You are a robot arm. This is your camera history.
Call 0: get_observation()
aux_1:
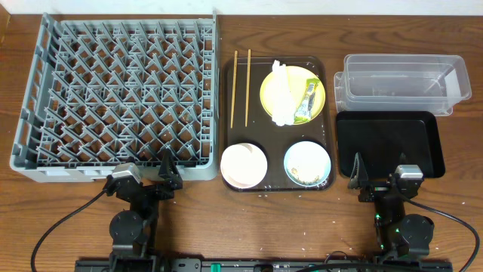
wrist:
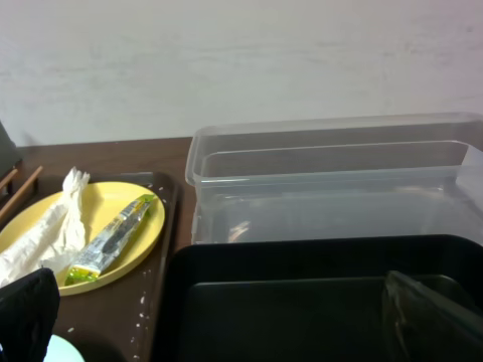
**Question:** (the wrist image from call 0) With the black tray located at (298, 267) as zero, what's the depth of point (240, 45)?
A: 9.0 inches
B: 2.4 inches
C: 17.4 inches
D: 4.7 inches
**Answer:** A

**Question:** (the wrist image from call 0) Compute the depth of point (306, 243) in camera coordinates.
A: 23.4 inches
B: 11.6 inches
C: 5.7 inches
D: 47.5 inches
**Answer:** B

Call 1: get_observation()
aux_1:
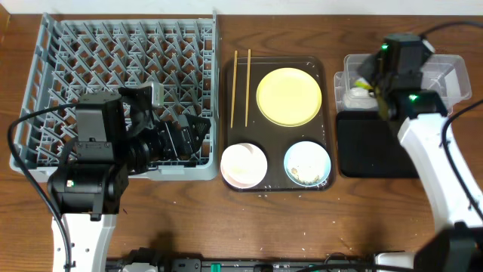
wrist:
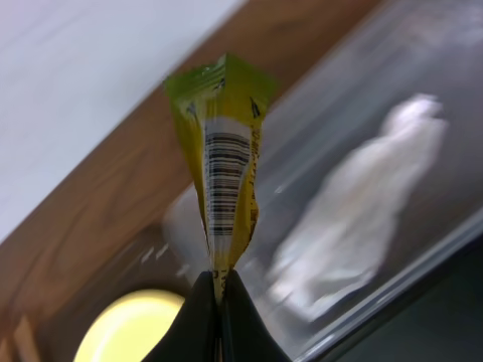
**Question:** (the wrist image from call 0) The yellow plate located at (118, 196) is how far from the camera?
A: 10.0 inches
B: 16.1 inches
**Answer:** B

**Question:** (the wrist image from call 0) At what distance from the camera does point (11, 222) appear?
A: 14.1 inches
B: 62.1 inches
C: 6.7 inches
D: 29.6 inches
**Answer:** A

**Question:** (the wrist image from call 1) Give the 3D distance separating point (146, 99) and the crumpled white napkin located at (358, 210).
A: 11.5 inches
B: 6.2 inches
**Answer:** A

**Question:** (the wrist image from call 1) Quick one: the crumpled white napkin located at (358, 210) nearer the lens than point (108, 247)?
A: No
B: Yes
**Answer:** B

